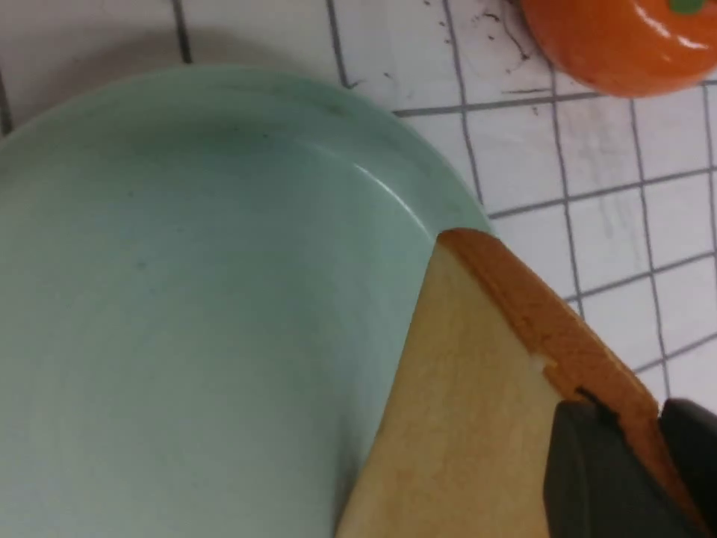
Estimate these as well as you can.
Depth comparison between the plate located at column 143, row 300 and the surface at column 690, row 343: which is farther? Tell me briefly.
My answer is the surface at column 690, row 343.
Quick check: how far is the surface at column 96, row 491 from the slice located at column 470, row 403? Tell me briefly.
Somewhere around 4.2 in.
